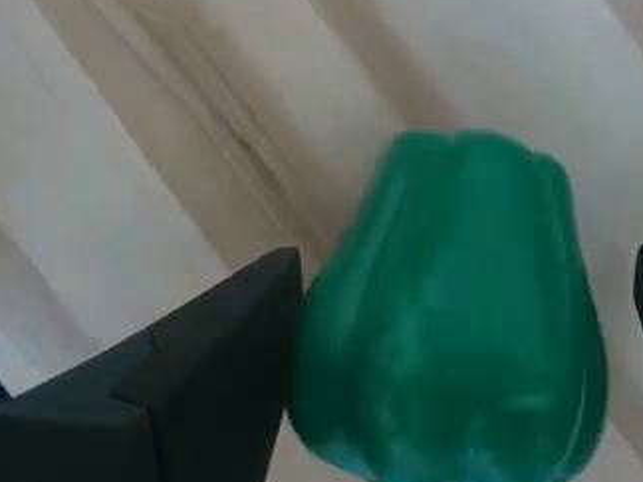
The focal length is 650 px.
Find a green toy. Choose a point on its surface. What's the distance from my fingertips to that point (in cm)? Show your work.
Where the fingertips would meet: at (472, 269), depth ≈ 10.9 cm
Green toy: at (449, 383), depth ≈ 7.8 cm
Forward = object depth - fingertip depth = 7.8 - 10.9 = -3.1 cm
Right of the fingertips ≈ -0.6 cm
Down from the fingertips ≈ 0.9 cm
Total distance = √(forward² + right² + down²) = √((-3.1)² + (-0.6)² + 0.9²) = 3.3 cm
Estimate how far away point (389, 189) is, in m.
0.094
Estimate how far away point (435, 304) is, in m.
0.081
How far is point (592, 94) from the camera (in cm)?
11.4
